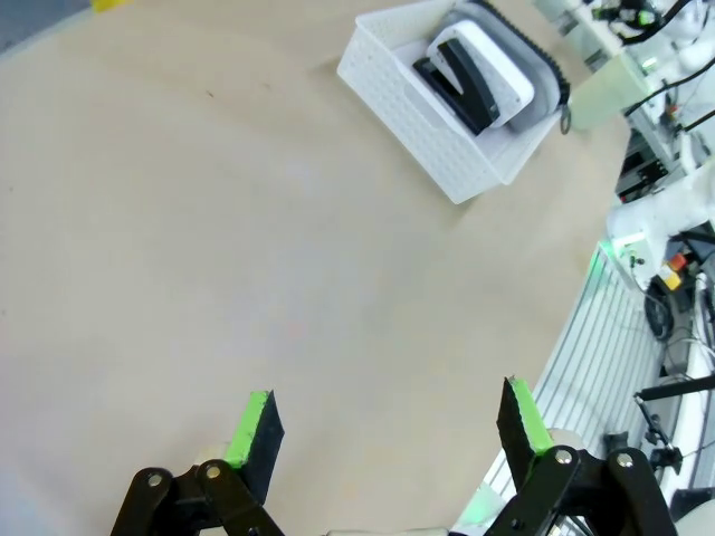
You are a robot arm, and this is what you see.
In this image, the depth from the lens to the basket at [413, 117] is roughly 37.2cm.
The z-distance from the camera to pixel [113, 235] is 25.9cm.
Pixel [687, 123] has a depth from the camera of 148.3cm.
